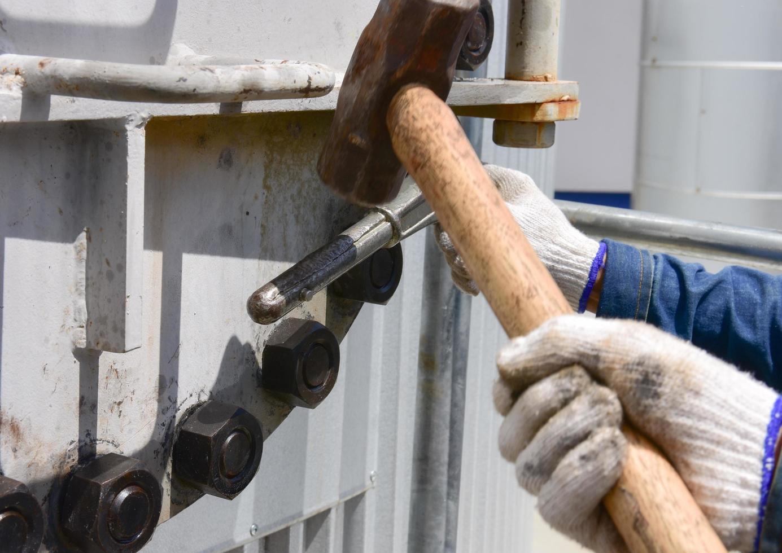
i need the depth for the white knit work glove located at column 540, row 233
Around 44.6in.

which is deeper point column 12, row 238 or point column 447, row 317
Point column 447, row 317.

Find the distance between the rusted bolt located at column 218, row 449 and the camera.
Around 35.3in.

